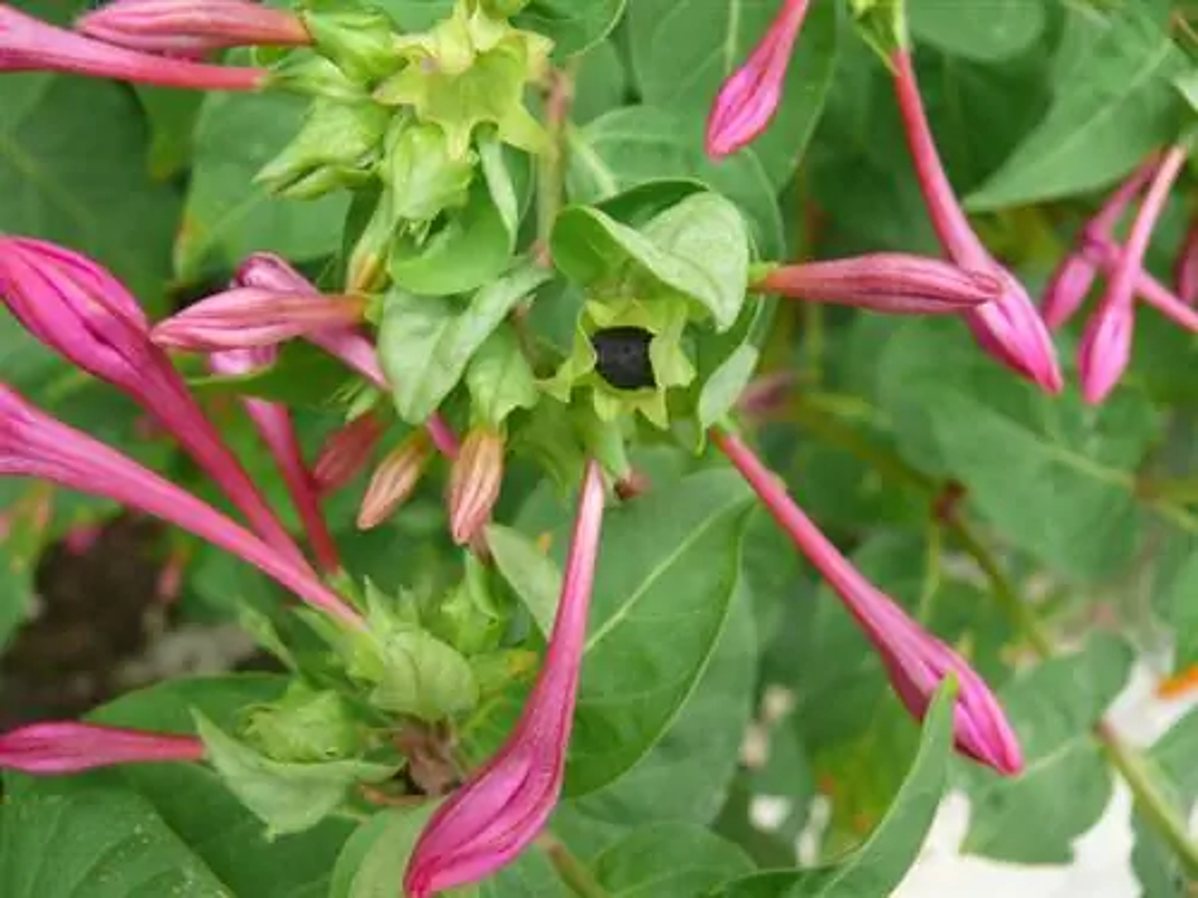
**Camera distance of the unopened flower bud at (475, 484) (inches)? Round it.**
Depth: 10 inches.

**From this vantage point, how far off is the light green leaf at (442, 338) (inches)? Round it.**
The light green leaf at (442, 338) sits about 10 inches away.

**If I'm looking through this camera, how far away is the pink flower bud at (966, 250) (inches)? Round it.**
It's about 11 inches away.

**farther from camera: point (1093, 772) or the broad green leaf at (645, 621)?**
point (1093, 772)

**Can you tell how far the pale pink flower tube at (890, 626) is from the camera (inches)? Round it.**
11 inches from the camera.

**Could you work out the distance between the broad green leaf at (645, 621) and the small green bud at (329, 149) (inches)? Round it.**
Around 2 inches.

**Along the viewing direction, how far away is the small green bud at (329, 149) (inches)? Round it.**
Roughly 10 inches from the viewpoint.

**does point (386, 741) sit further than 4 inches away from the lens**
yes

